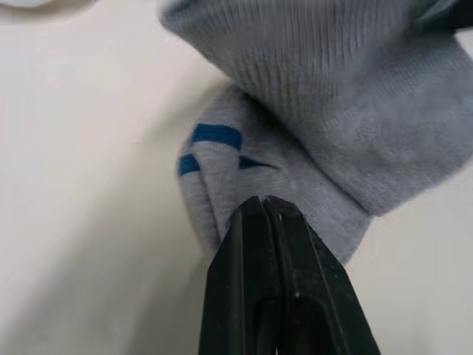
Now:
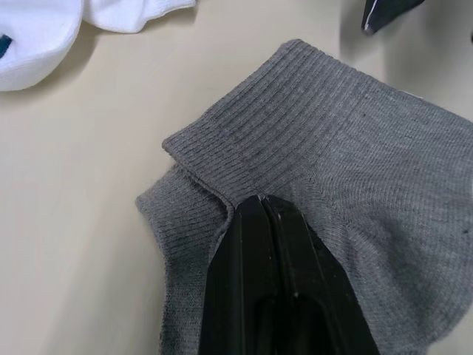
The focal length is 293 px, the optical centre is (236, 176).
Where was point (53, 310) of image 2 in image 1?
out of view
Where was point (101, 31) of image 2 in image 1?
out of view
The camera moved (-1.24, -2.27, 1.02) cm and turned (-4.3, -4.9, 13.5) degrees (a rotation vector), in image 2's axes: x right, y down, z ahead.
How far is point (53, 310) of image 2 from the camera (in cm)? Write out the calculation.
Match in image 1: out of view, so can't triangulate
Depth by eye ~ 10.4 cm
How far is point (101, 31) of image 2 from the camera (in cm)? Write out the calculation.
Match in image 1: out of view, so can't triangulate
Depth by eye ~ 17.0 cm
